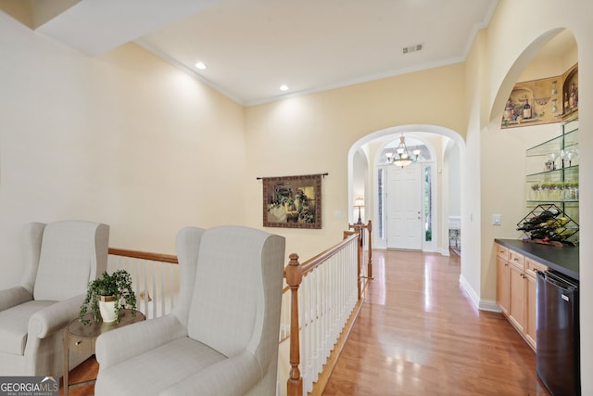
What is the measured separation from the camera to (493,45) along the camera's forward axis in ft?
9.20

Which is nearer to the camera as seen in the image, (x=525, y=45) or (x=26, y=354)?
(x=26, y=354)

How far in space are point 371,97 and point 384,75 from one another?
38 centimetres

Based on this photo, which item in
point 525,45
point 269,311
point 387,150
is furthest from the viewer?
point 387,150

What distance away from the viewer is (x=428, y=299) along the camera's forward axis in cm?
351

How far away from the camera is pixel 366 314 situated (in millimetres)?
3092

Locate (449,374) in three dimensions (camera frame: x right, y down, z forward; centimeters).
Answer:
(123, 141, 203)

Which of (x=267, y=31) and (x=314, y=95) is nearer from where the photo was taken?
(x=267, y=31)

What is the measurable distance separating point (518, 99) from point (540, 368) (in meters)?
2.83

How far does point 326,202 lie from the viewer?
449cm

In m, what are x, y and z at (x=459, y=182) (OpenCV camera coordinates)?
(4.54, -0.44, 7.07)

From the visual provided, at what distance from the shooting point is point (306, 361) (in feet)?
5.98

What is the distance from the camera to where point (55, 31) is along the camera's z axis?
7.79 ft

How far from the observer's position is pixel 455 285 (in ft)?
13.3

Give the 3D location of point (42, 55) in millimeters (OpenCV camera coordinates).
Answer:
(-2417, -1356, 2404)

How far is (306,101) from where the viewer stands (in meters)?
4.64

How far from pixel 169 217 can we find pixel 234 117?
2381mm

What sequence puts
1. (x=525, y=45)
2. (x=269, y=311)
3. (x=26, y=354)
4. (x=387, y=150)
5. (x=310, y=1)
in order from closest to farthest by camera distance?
1. (x=269, y=311)
2. (x=26, y=354)
3. (x=525, y=45)
4. (x=310, y=1)
5. (x=387, y=150)

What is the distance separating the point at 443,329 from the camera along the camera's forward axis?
2.71 m

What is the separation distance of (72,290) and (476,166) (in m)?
4.44

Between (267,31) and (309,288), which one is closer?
(309,288)

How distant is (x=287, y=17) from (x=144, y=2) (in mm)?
1421

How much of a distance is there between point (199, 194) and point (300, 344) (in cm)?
295
